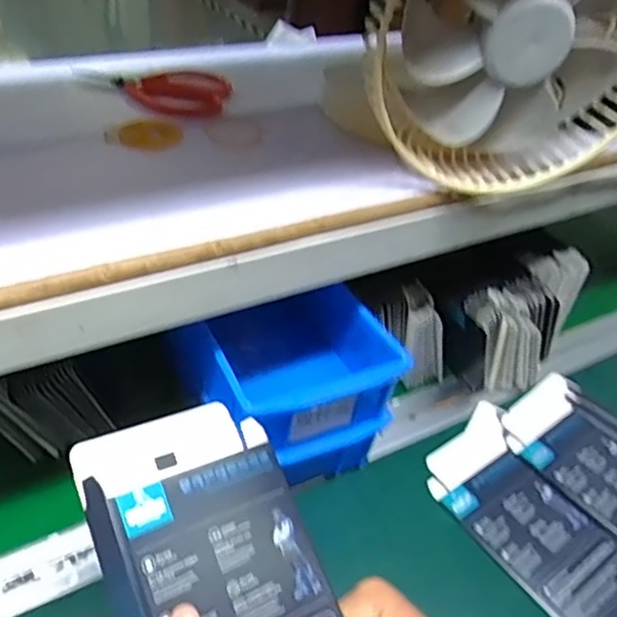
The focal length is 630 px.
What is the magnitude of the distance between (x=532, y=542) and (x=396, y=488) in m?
0.106

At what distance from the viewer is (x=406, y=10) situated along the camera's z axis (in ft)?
1.240

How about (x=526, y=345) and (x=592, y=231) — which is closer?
(x=526, y=345)

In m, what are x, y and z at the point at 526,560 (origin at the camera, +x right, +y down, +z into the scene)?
(0.159, 0.186, 0.497)

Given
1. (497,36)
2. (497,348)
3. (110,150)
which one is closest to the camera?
(497,36)

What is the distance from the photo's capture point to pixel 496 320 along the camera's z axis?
1.829ft

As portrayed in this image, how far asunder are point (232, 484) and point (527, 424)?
1.181 feet

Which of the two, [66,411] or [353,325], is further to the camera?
[353,325]

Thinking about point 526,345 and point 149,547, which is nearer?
point 149,547

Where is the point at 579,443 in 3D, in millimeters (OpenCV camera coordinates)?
(236, 118, 589)

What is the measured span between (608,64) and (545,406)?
325mm

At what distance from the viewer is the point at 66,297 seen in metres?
0.322

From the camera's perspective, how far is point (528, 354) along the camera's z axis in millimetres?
602

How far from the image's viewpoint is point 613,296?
88.3cm

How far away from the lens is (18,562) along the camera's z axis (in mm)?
431

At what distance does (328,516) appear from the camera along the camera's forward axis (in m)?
0.498

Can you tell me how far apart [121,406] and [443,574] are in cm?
30.0

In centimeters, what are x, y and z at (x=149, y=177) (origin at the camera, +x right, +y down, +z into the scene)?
(-12.0, -9.9, 45.6)

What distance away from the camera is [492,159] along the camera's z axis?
474 mm

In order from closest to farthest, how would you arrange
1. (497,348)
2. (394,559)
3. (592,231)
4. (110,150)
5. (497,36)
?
(497,36), (110,150), (394,559), (497,348), (592,231)

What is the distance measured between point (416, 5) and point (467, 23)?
0.130 feet

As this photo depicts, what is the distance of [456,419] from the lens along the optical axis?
1.953ft

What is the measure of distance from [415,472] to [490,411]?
0.110m
